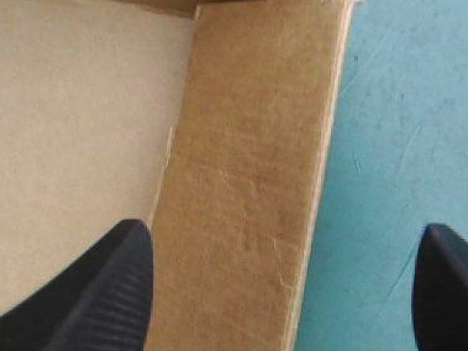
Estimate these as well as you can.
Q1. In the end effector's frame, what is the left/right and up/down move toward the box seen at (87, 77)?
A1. left by 102 mm, down by 27 mm

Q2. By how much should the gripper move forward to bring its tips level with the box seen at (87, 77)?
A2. 204 mm

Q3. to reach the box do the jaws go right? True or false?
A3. false

